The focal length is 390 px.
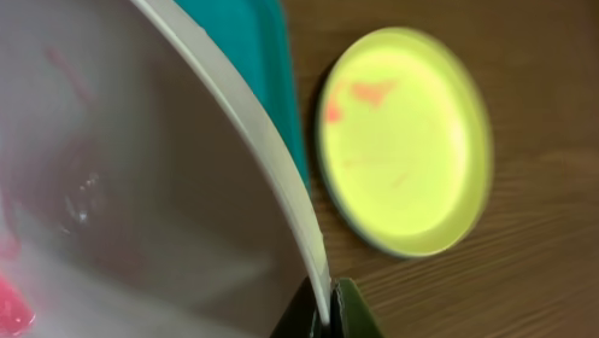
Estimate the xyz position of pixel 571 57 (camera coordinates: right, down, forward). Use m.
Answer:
(0.377, -0.154, 0.506)

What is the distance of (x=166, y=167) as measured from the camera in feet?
0.391

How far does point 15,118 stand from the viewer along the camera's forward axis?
12.3cm

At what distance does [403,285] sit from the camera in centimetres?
31.3

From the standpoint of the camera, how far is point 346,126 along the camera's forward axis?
11.87 inches

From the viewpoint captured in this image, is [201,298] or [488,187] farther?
[488,187]

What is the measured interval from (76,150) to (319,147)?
177mm

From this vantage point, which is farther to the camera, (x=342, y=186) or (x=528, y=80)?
(x=528, y=80)

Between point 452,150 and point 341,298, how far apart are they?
1.015 ft

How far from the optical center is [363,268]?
298mm

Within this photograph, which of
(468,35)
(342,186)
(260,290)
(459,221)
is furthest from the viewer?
(468,35)

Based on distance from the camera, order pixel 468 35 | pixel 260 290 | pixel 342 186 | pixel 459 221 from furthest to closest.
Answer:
pixel 468 35
pixel 459 221
pixel 342 186
pixel 260 290

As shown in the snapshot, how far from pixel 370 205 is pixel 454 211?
0.094m

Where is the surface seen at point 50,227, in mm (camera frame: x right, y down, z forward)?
(-84, 20, 138)

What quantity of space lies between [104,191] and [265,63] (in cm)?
17.2

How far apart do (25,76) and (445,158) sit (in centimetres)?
31.6

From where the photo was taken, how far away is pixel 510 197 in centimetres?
39.6

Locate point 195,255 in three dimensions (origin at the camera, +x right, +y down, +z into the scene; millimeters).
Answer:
(-32, 27, 126)

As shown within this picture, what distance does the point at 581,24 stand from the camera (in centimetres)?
53.5

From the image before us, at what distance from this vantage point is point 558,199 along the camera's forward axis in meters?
0.440

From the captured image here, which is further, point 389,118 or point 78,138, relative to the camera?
point 389,118

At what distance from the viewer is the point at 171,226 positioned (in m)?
0.126

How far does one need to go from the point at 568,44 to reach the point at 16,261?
63.1cm
